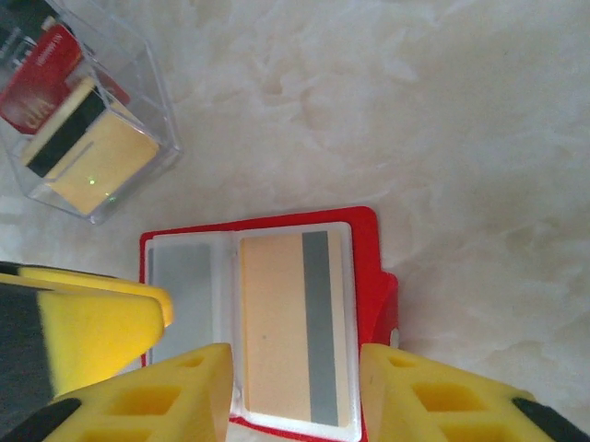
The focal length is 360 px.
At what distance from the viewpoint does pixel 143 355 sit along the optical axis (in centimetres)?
22.5

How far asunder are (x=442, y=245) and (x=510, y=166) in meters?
0.039

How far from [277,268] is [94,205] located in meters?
0.161

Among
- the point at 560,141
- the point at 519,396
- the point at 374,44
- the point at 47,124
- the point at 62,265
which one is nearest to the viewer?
the point at 519,396

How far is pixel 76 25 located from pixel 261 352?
8.50 inches

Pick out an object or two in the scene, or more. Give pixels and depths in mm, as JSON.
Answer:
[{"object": "striped card", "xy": [88, 152], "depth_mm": 225}, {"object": "tan card", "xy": [277, 331], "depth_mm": 173}, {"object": "red card", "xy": [37, 83], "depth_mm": 227}]

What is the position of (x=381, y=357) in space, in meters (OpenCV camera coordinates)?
(0.019, 0.029, 0.080)

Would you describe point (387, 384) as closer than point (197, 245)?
Yes

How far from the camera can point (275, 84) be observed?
194 mm

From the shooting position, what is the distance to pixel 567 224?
0.411 ft

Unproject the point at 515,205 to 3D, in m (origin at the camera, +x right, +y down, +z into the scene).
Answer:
(0.082, -0.007, 0.134)

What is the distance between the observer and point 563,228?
12.6cm

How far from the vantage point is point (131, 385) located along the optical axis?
6.9 cm

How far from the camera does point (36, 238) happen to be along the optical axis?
1.050ft

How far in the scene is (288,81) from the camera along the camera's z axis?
19.0cm

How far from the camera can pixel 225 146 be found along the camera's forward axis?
0.689 ft

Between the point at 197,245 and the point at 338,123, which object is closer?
the point at 338,123

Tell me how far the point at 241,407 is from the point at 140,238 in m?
0.129
